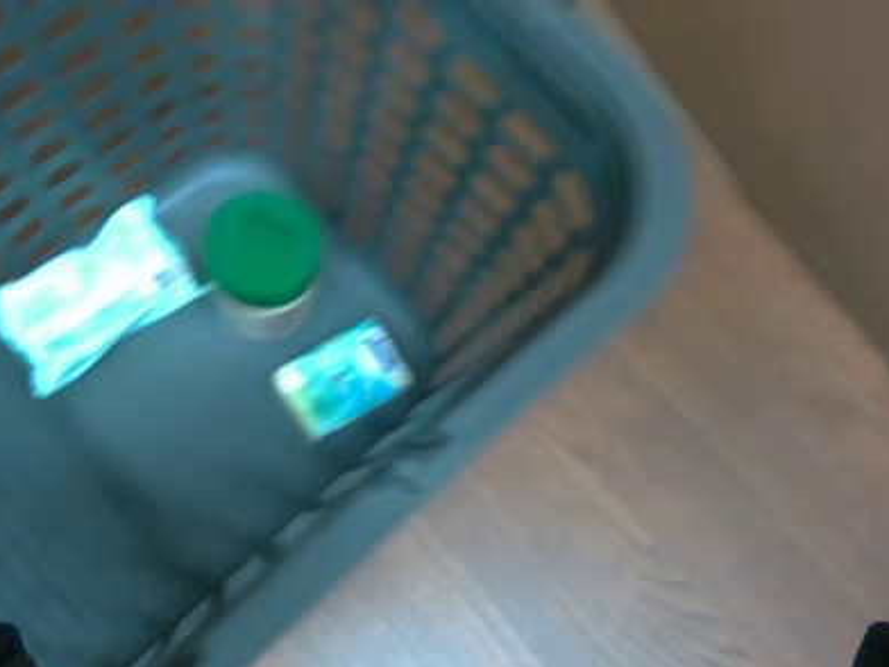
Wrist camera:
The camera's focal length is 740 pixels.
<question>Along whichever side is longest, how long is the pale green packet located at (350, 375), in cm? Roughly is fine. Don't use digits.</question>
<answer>eight centimetres</answer>
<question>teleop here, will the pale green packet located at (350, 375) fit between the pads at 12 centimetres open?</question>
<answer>yep</answer>
